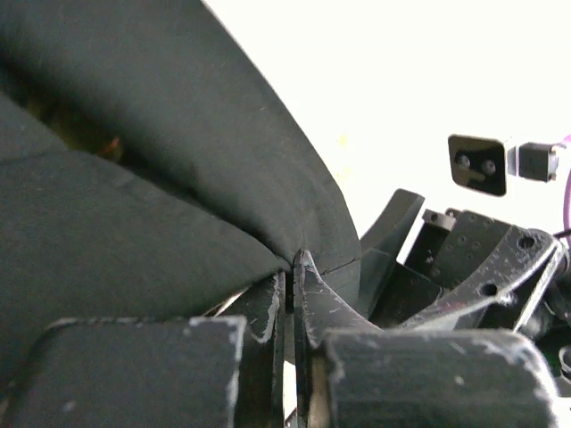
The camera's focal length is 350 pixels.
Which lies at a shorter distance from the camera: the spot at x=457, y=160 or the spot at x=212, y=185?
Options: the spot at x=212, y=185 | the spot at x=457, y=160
the spot at x=212, y=185
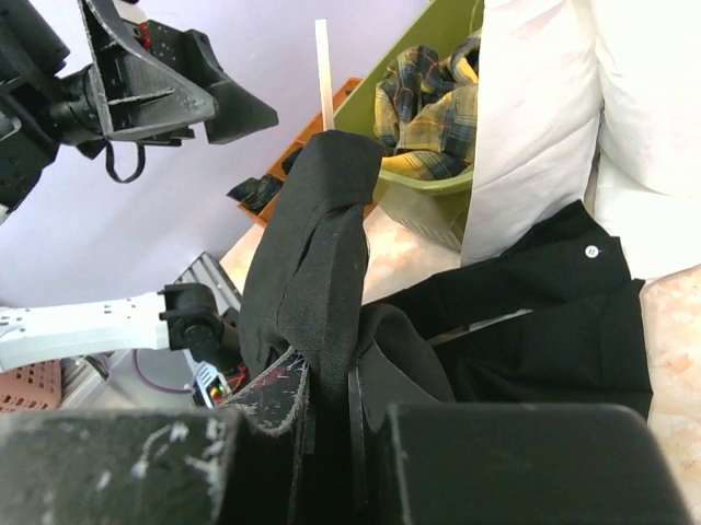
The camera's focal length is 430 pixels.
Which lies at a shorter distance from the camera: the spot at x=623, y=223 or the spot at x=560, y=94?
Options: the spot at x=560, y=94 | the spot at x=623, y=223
the spot at x=560, y=94
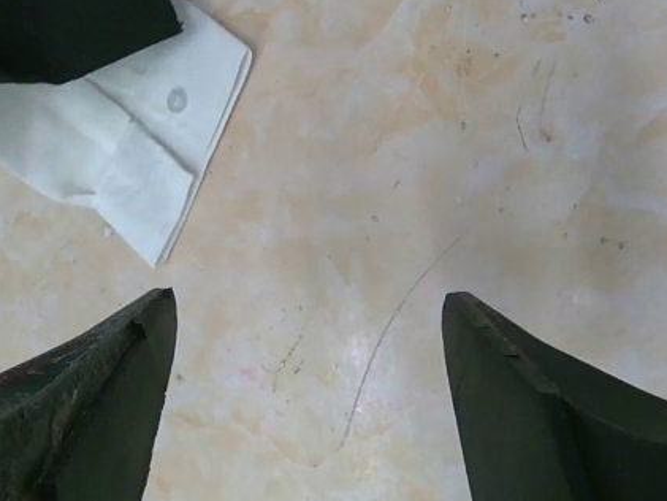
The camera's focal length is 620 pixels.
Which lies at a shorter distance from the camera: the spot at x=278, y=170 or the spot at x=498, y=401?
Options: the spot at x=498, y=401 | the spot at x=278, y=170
the spot at x=498, y=401
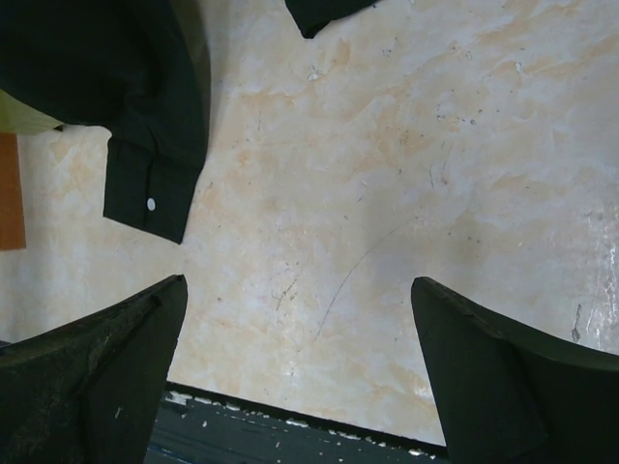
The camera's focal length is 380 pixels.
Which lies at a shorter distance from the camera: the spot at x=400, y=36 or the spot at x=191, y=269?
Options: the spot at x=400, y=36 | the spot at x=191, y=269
the spot at x=400, y=36
